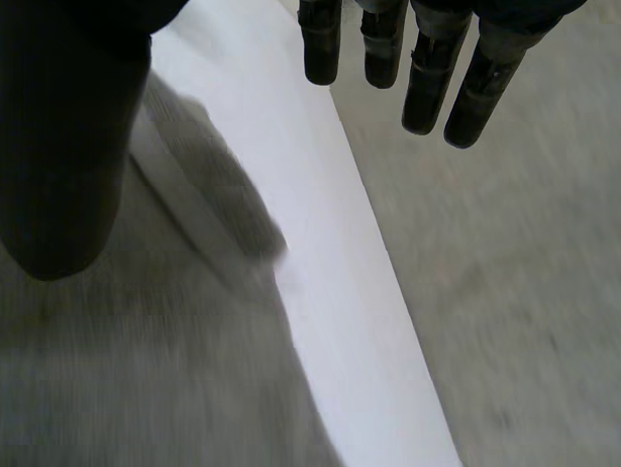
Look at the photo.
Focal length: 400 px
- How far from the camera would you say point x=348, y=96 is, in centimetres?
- 74.3 cm
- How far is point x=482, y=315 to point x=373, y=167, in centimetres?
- 29.5 cm
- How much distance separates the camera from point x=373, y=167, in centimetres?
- 69.0 cm
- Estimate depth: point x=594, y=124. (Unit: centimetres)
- 52.9 cm
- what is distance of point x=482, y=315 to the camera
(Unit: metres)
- 0.560 m
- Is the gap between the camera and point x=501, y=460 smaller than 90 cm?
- Yes
